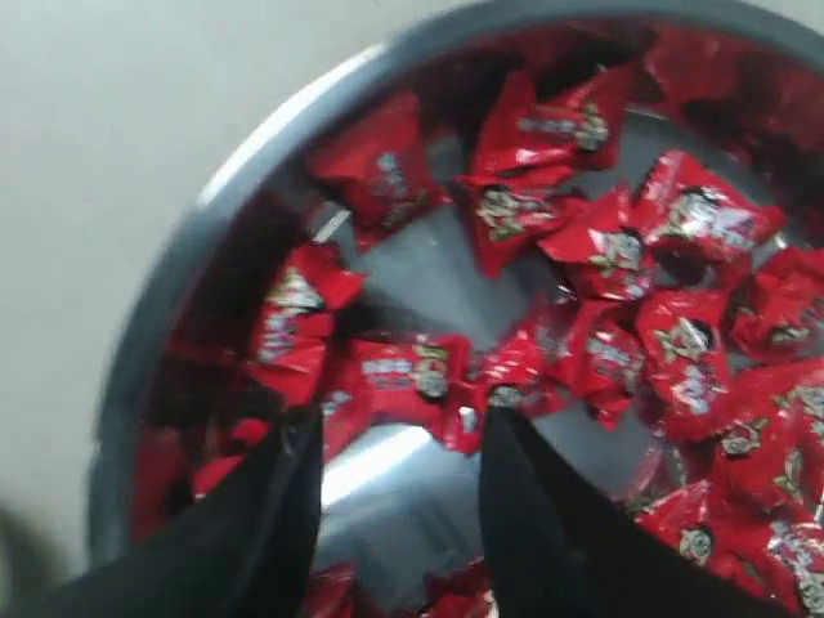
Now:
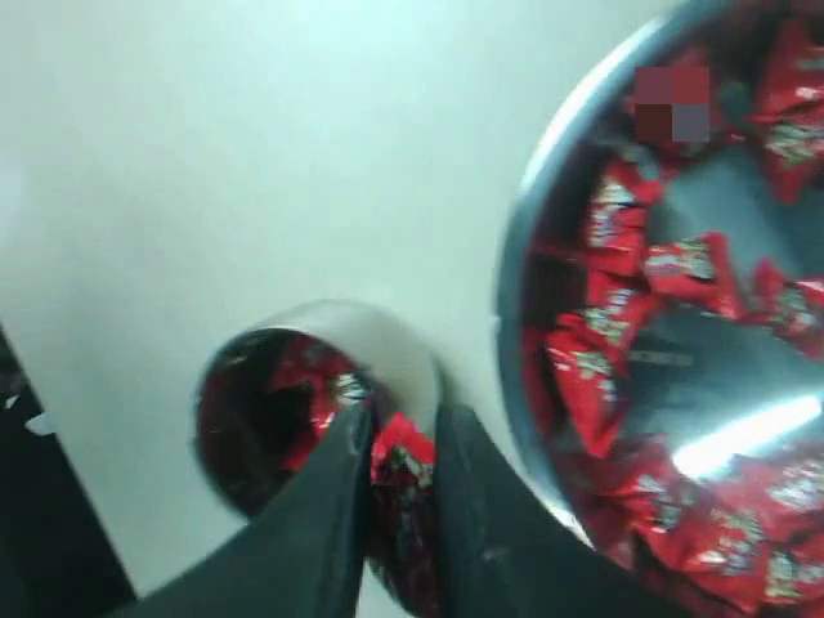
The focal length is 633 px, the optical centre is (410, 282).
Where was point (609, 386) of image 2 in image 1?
hidden
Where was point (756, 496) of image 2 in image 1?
out of view
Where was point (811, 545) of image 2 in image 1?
out of view
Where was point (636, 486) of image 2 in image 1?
out of view
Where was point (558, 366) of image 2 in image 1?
hidden
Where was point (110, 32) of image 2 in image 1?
out of view
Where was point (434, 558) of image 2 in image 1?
on the gripper
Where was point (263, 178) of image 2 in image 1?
out of view
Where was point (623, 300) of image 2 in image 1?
hidden
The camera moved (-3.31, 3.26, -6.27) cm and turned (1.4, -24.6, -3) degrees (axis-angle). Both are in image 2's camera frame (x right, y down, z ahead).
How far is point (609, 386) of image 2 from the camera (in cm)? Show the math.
In image 1: hidden, so can't triangulate
Estimated depth: about 21.8 cm
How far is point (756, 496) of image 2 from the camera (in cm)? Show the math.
In image 1: out of view, so can't triangulate
Estimated depth: about 21.5 cm
